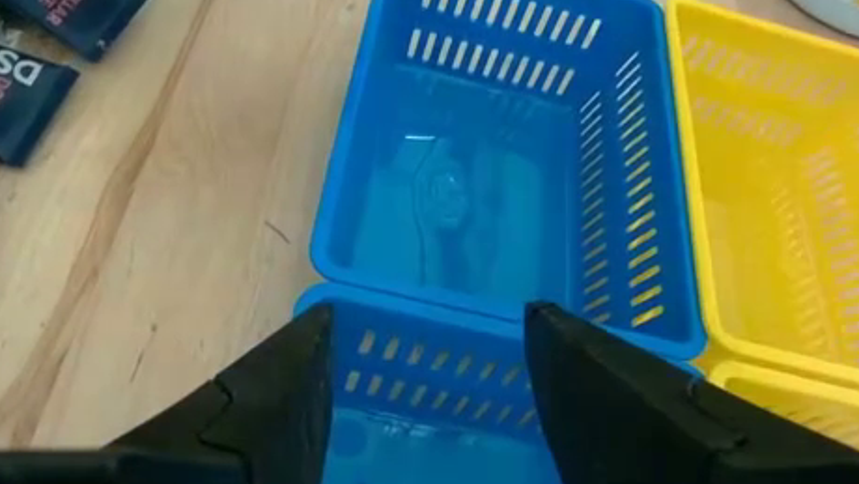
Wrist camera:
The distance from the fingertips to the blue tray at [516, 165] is 17 centimeters.
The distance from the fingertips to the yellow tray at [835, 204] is 24 centimeters.
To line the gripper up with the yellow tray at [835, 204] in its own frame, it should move 19 centimeters to the right and 3 centimeters down.
